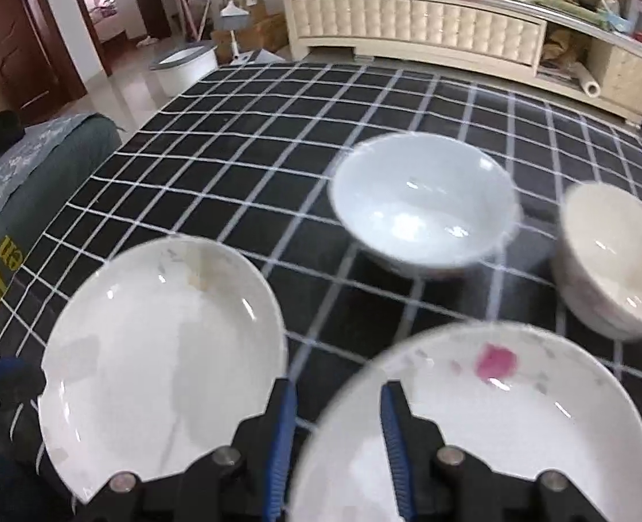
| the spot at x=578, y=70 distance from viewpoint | 1.086 meters |
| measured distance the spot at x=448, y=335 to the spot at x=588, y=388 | 0.084 meters |
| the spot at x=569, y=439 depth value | 0.129 meters |
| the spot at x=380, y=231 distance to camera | 0.221 meters |
